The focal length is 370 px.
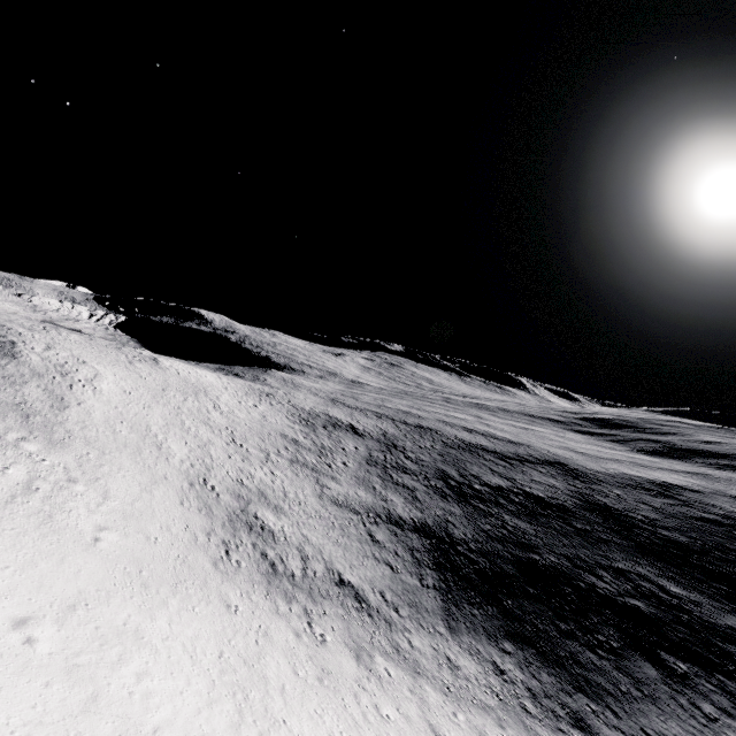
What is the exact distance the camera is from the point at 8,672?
11953mm

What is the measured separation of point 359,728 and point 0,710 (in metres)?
14.5

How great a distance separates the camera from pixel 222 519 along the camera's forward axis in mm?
30625

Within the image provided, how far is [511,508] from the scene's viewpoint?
2012 inches

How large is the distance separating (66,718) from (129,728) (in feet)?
6.49

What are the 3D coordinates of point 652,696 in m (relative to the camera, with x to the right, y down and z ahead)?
(19.72, 22.75, 25.50)

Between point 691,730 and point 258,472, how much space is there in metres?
38.7

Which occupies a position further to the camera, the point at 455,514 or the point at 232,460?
the point at 455,514

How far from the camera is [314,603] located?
26.8 meters

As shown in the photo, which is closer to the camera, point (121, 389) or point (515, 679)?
point (515, 679)

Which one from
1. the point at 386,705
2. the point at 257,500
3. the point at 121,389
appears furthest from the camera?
the point at 121,389

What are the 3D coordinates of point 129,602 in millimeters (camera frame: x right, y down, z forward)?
(-12057, 11824, 18594)

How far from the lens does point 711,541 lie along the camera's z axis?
4725 centimetres

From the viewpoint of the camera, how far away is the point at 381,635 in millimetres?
26438

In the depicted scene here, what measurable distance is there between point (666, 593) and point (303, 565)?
119 feet

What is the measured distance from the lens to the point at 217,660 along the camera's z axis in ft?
59.2

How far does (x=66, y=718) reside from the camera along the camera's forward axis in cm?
1142

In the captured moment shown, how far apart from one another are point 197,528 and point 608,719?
30.6 meters

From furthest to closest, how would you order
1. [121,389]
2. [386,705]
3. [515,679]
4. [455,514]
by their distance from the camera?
[455,514]
[121,389]
[515,679]
[386,705]

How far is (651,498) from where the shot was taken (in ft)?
198

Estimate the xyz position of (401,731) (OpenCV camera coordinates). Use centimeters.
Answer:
(171, 1837, 1858)

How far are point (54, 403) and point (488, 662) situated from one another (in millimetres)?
40413

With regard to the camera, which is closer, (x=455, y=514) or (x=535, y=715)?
(x=535, y=715)
